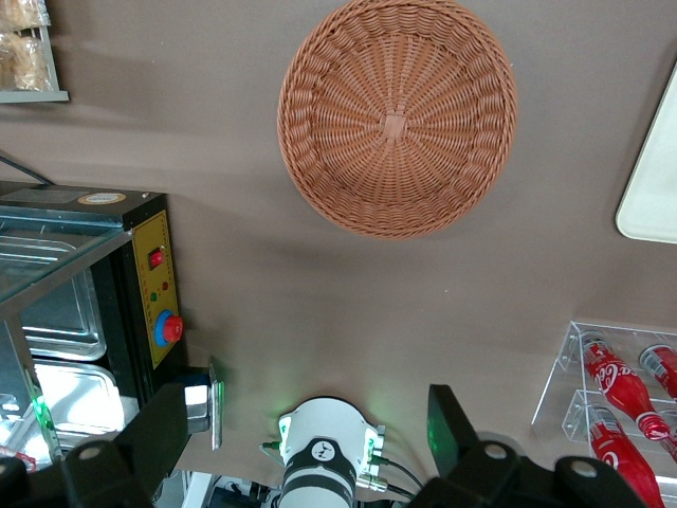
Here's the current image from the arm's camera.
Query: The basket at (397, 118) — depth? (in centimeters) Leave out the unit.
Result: 54.8
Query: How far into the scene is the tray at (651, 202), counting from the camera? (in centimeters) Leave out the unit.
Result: 56.3
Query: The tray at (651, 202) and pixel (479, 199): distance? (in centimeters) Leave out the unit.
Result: 25.0
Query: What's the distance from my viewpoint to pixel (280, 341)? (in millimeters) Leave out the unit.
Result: 722
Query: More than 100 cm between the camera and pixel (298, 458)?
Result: No
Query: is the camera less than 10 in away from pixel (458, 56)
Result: No
